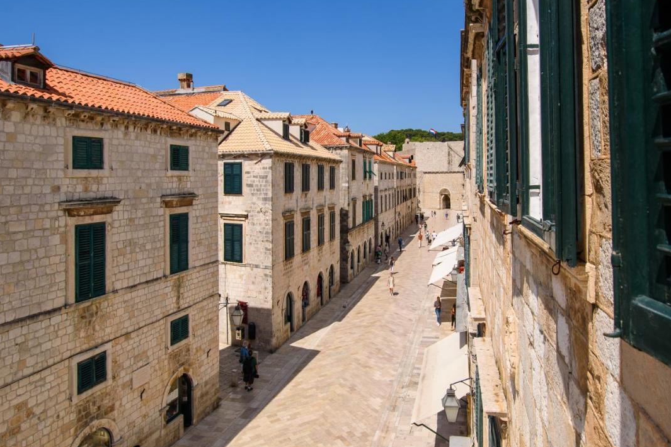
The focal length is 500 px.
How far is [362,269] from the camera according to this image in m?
37.1

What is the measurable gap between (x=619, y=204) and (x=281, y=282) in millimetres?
20199

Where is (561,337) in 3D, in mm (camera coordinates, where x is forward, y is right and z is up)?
(2559, 1165, -591)

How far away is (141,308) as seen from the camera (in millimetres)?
12504

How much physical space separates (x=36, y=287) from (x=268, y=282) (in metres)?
11.1

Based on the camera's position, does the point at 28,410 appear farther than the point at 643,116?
Yes

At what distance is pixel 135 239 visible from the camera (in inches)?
486

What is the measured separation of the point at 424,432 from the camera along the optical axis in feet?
47.0

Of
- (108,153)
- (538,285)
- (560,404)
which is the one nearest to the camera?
(560,404)

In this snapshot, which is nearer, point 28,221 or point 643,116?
point 643,116

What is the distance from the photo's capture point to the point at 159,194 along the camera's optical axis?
13.2m

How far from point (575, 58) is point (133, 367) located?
12.4 meters

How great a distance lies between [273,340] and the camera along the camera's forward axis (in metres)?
20.6

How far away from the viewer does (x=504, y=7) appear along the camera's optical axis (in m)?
4.34

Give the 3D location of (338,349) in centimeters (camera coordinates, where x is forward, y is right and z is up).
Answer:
(2074, 14, -519)

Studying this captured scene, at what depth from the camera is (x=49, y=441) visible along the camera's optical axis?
32.7ft

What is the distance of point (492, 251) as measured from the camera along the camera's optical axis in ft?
21.3

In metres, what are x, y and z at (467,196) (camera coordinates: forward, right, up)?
(16.71, 4.42, 0.89)

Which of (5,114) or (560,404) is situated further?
(5,114)

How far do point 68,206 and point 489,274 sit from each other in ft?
27.5

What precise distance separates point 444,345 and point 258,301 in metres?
9.26

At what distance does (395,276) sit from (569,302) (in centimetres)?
3216

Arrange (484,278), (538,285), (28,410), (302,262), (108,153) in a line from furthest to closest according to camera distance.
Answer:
(302,262), (108,153), (28,410), (484,278), (538,285)
